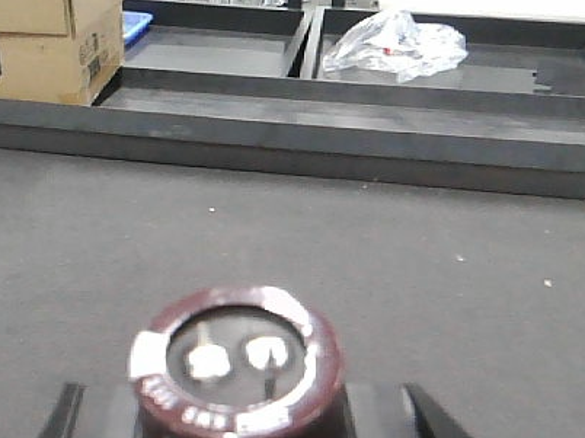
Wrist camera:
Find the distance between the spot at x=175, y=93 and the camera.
1260 mm
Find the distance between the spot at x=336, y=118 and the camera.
1180 mm
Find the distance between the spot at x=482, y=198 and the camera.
970 mm
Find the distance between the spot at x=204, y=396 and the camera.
97 mm
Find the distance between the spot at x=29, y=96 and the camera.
957 mm
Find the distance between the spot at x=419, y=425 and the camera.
102 mm
